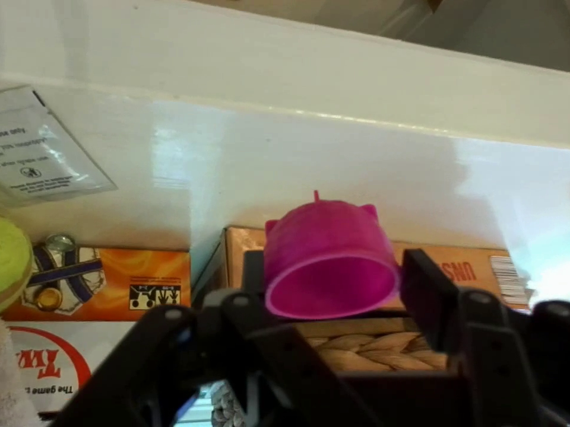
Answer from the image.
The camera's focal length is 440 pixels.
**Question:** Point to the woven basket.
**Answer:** (378, 349)

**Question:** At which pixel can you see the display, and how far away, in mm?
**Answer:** Display not visible.

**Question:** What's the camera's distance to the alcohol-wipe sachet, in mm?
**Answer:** 195 mm.

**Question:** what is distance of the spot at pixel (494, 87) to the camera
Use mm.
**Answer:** 258 mm.

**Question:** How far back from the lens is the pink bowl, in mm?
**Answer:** 157 mm.

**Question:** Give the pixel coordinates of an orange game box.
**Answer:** (111, 284)

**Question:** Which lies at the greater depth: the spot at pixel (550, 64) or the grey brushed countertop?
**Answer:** Not in view.

